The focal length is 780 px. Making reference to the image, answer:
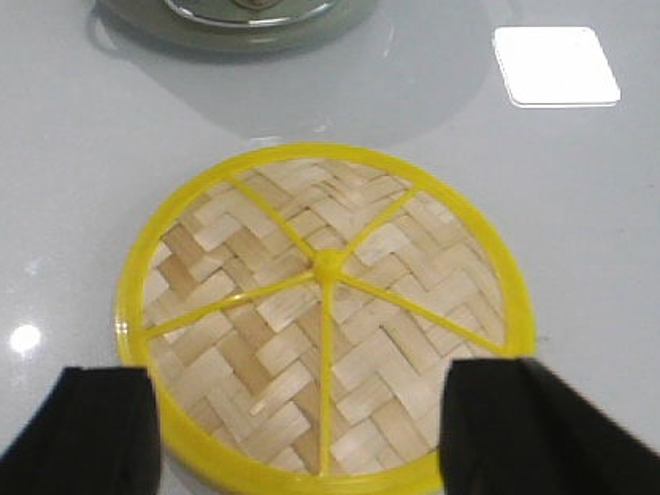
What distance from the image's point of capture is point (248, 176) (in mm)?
455

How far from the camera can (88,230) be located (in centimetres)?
45.2

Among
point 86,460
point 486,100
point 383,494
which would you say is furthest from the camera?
point 486,100

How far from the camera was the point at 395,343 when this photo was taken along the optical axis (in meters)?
0.389

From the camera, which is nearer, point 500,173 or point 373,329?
point 373,329

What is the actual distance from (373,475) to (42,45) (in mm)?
377

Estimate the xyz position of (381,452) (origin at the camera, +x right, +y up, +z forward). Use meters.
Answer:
(0.023, -0.094, 0.367)

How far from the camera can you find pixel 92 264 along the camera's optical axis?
17.32 inches

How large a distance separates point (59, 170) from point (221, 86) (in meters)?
0.126

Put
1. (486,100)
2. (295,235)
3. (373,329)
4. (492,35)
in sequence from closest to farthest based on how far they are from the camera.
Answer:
1. (373,329)
2. (295,235)
3. (486,100)
4. (492,35)

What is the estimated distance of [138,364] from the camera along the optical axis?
15.15 inches

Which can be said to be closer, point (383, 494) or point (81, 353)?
point (383, 494)

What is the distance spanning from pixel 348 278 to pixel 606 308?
156 millimetres

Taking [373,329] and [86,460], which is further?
[373,329]

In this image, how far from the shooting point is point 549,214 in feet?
1.607

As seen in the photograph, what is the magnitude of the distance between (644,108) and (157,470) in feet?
1.700

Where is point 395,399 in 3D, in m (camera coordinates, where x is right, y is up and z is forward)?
(0.031, -0.072, 0.378)

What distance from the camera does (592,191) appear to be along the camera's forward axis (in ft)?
1.653

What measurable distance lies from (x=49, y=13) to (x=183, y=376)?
32.7 cm

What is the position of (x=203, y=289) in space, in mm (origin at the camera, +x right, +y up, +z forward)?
(-65, -22, 402)

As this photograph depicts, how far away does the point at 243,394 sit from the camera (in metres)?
0.373

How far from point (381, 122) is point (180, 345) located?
0.219 metres

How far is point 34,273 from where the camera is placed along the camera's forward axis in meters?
0.433
